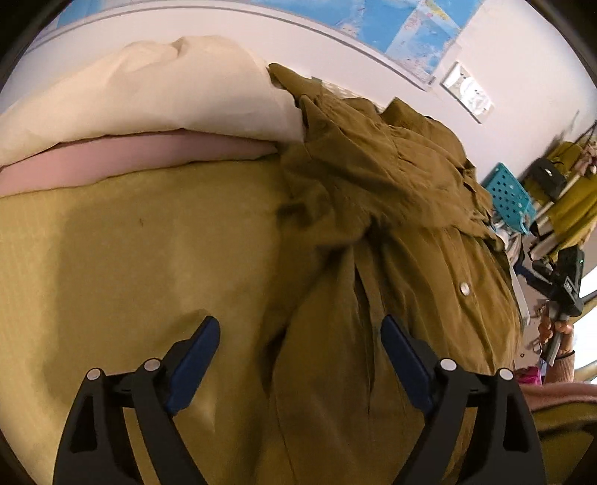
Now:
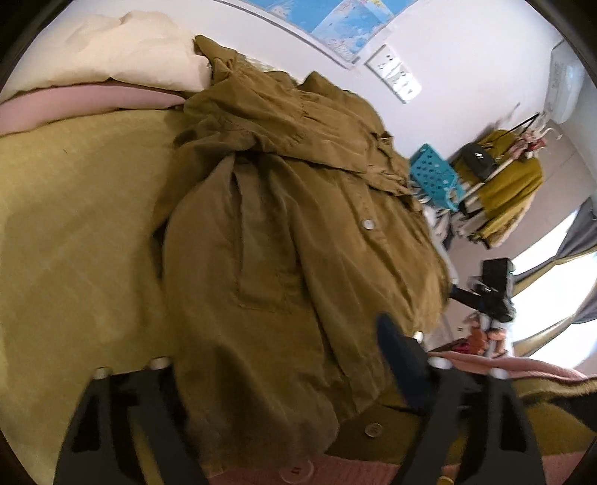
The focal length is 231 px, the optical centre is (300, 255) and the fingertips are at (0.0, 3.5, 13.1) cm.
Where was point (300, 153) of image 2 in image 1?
[411, 223]
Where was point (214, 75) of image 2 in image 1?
[307, 121]
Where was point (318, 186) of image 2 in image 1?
[423, 254]
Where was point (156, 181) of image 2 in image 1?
[264, 268]
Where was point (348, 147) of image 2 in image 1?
[449, 201]
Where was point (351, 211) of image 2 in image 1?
[451, 276]
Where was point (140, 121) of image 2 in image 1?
[228, 179]
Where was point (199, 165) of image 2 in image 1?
[317, 261]
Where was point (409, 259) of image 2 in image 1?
[495, 318]
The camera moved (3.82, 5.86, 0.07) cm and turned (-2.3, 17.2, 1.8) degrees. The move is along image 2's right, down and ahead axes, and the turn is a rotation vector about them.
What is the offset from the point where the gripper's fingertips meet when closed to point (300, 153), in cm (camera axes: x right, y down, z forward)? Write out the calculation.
Same point in image 1: (411, 223)
Lens distortion: small
Without the rotation = (411, 223) rotated by (2.3, -17.2, -1.8) degrees = (334, 215)
Shift in y = 215 - 153 = 62 px
Pixels from centre = 215 - 255 = -40 px
Depth = (focal length × move down - pixels from centre × move ahead) / shift = (231 × 5.86 - (-40) × 0.07) / 62 = (1353.66 - (-2.8)) / 62 = 1356.46 / 62 = 21.9 cm
Right of the camera ≈ 0.1 cm
Down from the camera ≈ -10.3 cm
Offset = (right, down, depth) - fingertips = (0.1, -10.3, 21.9) - (0.0, 3.5, 13.1) = (0.1, -13.8, 8.8) cm
Would closing now pinch that exact spot? no
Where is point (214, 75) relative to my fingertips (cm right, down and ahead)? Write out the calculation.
Same point in image 1: (307, 121)
Lens distortion: too large to triangulate
Estimated depth ≈ 17.5 cm
Right of the camera ≈ -9.0 cm
Down from the camera ≈ -18.9 cm
Offset = (right, down, depth) - fingertips = (-9.0, -18.9, 17.5) - (0.0, 3.5, 13.1) = (-9.0, -22.4, 4.4) cm
Would closing now pinch that exact spot? no
